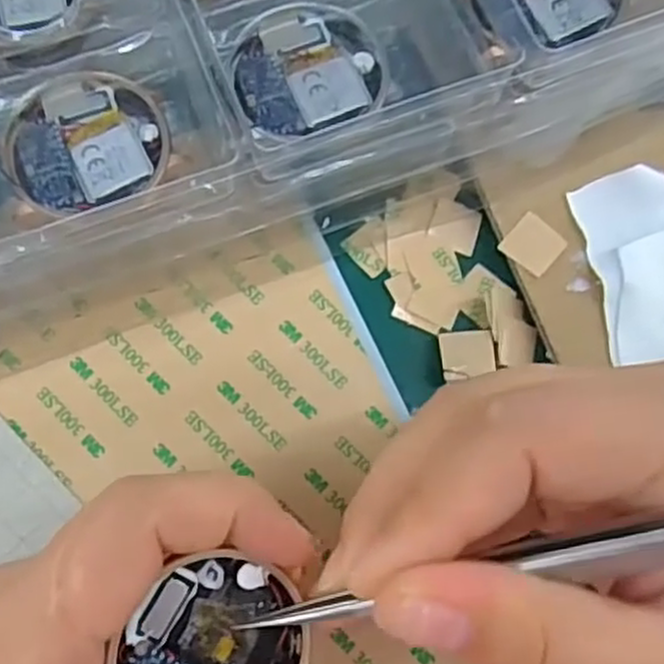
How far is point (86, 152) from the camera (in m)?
0.197
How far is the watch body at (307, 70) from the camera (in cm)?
20.4
